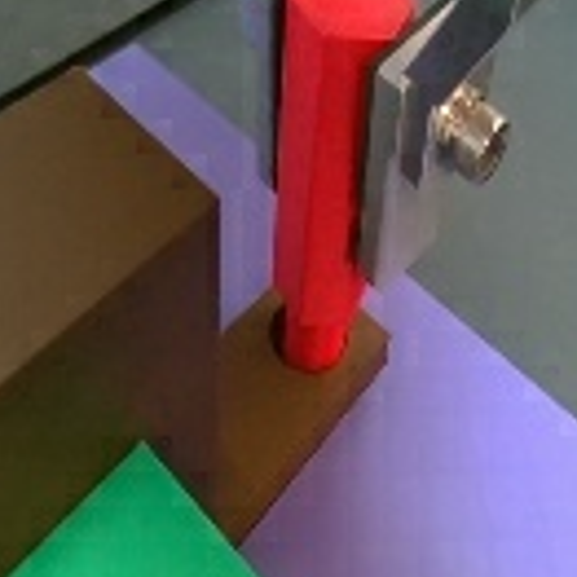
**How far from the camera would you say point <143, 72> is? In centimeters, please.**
The depth is 24.3 centimeters.

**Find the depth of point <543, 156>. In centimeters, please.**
32.6 centimeters, roughly.

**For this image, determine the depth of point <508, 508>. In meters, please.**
It's about 0.162 meters away.

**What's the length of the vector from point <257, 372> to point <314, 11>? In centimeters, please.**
~6.9 centimeters

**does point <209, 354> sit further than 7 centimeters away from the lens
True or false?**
true

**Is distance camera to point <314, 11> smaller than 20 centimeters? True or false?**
true

